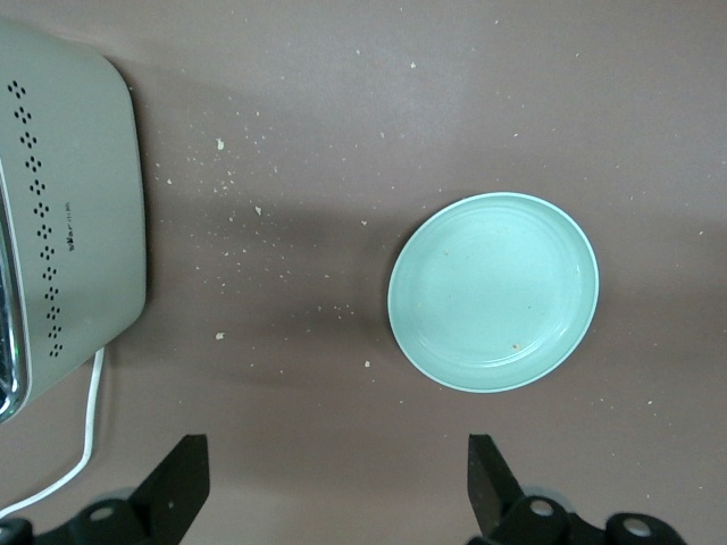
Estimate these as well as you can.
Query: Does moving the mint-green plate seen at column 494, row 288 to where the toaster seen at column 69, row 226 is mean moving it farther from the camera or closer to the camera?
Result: closer
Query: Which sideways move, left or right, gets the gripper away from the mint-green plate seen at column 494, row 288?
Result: left
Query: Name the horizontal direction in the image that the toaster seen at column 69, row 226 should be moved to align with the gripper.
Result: right
